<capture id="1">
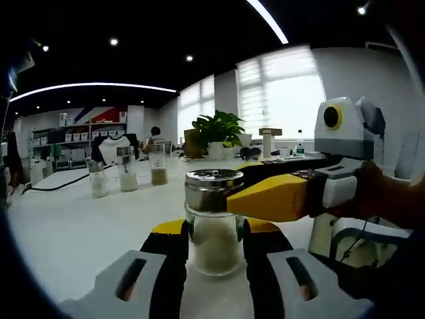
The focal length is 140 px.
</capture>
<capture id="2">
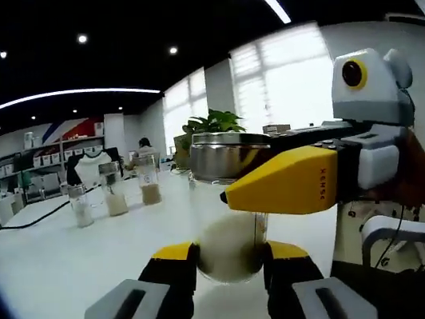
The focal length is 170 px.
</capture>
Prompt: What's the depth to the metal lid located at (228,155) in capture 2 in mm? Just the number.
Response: 76

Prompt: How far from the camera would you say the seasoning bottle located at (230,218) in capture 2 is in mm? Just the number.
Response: 81

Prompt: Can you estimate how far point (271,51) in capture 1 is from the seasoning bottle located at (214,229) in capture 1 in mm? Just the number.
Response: 3005

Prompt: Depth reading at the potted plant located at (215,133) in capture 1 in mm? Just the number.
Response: 953

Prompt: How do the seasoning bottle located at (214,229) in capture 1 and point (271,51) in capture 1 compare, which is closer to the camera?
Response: seasoning bottle located at (214,229) in capture 1

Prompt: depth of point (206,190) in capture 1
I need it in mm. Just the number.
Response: 84

